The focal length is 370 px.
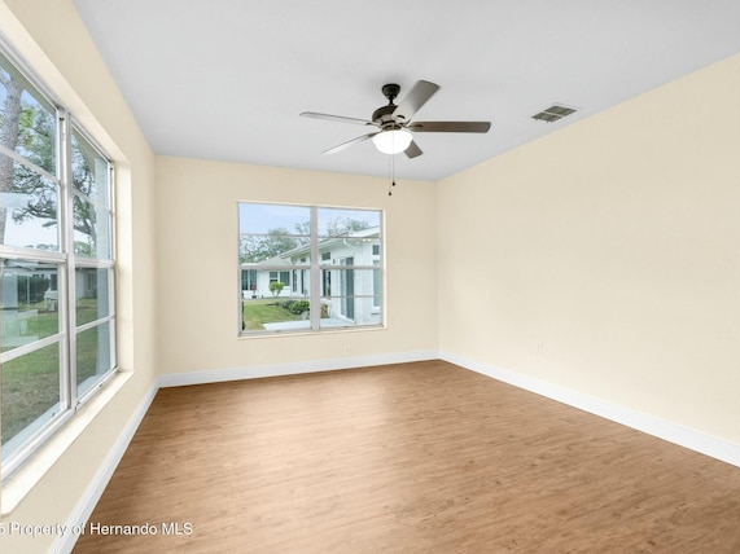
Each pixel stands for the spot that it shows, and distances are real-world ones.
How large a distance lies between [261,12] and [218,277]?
344 centimetres

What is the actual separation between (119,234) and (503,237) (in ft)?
13.7

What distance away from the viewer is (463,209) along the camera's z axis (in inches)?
216

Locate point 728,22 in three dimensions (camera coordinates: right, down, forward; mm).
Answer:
(2203, -1563, 2276)

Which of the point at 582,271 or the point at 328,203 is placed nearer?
the point at 582,271

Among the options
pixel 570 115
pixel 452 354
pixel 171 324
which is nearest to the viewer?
pixel 570 115

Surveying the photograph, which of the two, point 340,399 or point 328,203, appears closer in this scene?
point 340,399

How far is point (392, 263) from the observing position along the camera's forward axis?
5815 millimetres

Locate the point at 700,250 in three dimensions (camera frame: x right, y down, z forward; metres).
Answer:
(2.54, -0.20, 2.85)

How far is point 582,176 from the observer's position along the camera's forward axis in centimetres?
374

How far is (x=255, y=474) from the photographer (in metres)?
2.58

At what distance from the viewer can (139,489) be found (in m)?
2.40

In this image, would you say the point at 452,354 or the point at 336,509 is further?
the point at 452,354

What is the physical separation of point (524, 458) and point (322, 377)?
2884mm

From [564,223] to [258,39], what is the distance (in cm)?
333

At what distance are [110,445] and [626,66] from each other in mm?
4590

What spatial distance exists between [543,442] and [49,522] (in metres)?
3.17

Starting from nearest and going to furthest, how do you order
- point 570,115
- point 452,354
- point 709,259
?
1. point 709,259
2. point 570,115
3. point 452,354

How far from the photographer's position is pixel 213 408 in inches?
153

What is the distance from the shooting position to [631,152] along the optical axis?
10.8 ft

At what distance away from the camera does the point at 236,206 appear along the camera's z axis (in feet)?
16.3

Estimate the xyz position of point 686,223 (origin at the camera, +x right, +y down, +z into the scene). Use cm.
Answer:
(250, -42, 293)

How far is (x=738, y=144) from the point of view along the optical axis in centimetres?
263
